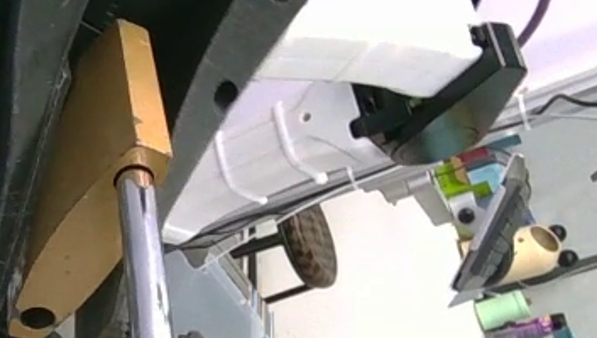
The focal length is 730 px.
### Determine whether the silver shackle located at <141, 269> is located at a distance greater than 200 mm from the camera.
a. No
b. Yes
a. No

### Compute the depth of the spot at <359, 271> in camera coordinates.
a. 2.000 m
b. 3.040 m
b. 3.040 m

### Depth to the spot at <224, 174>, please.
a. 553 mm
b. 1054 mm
a. 553 mm

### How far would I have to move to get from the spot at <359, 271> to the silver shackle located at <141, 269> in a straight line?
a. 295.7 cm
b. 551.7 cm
a. 295.7 cm

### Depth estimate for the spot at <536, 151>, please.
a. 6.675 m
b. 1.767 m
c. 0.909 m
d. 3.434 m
d. 3.434 m

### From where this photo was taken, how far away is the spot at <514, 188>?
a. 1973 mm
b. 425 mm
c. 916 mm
c. 916 mm

